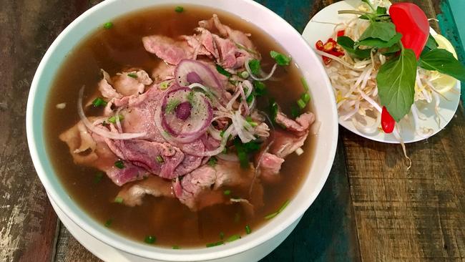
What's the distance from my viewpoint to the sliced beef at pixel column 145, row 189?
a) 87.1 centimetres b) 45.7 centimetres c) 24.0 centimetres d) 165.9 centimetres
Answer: b) 45.7 centimetres
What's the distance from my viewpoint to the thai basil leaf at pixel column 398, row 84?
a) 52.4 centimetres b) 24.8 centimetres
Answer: a) 52.4 centimetres
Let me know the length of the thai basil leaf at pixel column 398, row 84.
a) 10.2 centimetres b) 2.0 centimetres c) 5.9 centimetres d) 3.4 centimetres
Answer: c) 5.9 centimetres
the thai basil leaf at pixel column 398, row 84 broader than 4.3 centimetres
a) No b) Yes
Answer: a) No
